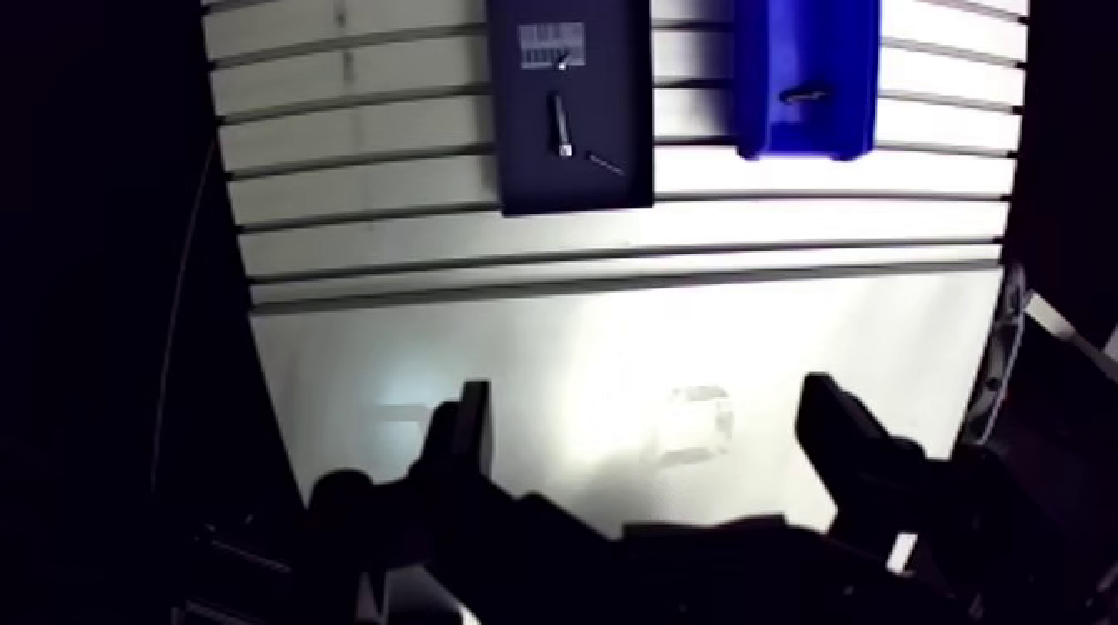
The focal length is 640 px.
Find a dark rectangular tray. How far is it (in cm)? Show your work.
Pixel: (549, 183)
Edges: (494, 107), (650, 102)
Size in the image = √((650 - 494)² + (107 - 102)²) = 156 px
Real size ≈ 12.6 cm
Distance = focal length × real size / size in the image = 640 × 12.6 / 156 = 51.7 cm
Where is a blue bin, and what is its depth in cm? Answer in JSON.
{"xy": [806, 40], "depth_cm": 47.8}
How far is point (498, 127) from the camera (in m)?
0.486
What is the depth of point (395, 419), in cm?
60.9
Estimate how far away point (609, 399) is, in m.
0.614
